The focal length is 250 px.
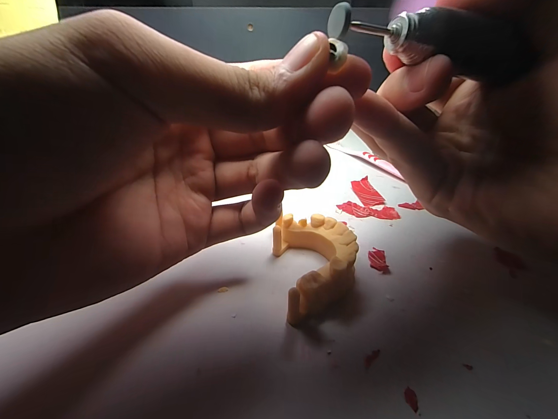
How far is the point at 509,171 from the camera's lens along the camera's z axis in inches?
4.05

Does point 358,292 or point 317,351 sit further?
point 358,292

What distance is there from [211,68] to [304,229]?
98mm

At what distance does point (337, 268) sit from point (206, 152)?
77mm

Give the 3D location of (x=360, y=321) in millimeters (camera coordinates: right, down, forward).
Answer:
(36, 50, 111)

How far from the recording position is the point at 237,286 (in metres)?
0.129

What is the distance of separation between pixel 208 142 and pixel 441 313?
12.7cm

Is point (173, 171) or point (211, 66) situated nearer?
point (211, 66)

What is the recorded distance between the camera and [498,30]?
97 millimetres

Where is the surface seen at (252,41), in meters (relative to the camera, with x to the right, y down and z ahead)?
(-0.047, -0.298, 0.444)

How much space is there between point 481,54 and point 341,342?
0.134 metres

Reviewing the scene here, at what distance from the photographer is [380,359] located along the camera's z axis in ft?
0.318

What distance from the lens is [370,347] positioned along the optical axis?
10.1 cm

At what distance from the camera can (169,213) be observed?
102 millimetres

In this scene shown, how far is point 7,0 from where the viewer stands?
25.0 centimetres

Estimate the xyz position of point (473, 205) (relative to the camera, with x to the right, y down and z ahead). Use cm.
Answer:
(7.9, -0.1, 10.2)

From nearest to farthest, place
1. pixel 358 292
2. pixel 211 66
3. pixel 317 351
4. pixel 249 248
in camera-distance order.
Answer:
pixel 211 66, pixel 317 351, pixel 358 292, pixel 249 248

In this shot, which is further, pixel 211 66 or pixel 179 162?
pixel 179 162

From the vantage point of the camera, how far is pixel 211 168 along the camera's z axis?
0.111 m

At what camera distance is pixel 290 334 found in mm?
106

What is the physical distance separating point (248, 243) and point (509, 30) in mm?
153

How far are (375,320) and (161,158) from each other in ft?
0.377

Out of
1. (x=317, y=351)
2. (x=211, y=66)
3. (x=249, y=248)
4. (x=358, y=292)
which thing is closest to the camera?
(x=211, y=66)
